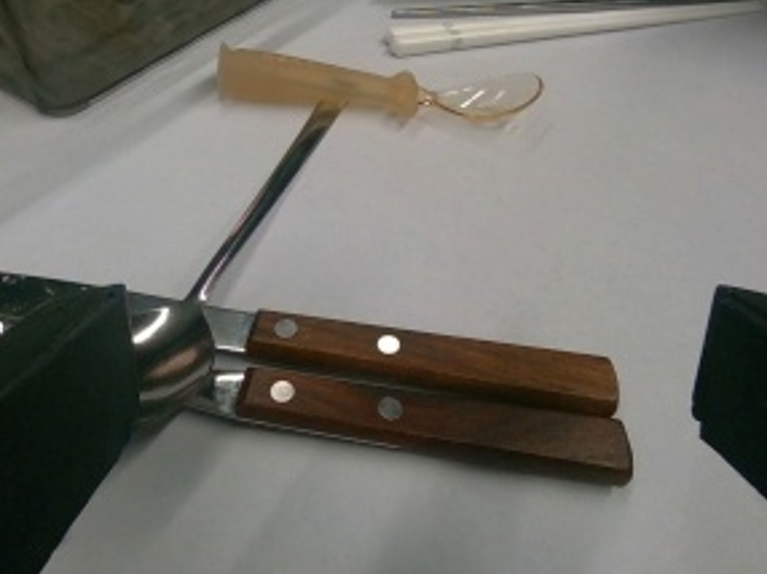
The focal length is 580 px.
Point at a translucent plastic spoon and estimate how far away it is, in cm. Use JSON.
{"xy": [264, 76], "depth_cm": 22.6}
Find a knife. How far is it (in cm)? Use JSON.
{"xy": [545, 379], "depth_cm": 15.0}
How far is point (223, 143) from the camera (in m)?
0.216
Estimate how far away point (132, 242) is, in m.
0.181
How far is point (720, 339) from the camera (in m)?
0.081
